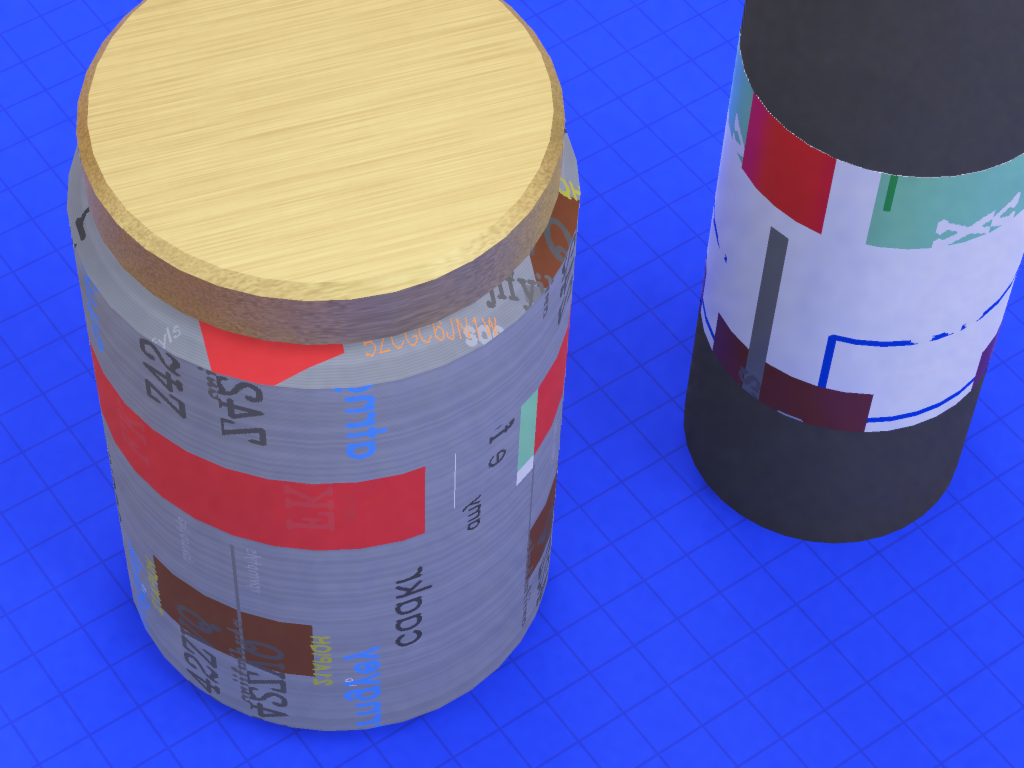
(1) How far back from the lens is point (213, 53)?
Solution: approximately 40.9 centimeters
(2) Need depth of point (177, 214) from the camera.
Solution: approximately 38.8 centimeters
(3) does the jar at pixel (329, 340) exceed 21 centimeters in distance from the camera
Solution: yes
(4) whats closer to the camera point (838, 246) or point (560, 503)
Solution: point (838, 246)
(5) What is the depth value of point (926, 187)?
Solution: approximately 42.9 centimeters
(6) What depth would a depth sensor at the camera report for point (847, 180)?
Solution: approximately 43.2 centimeters
(7) How far is point (515, 104) from where the picture was taken?
Solution: approximately 40.4 centimeters
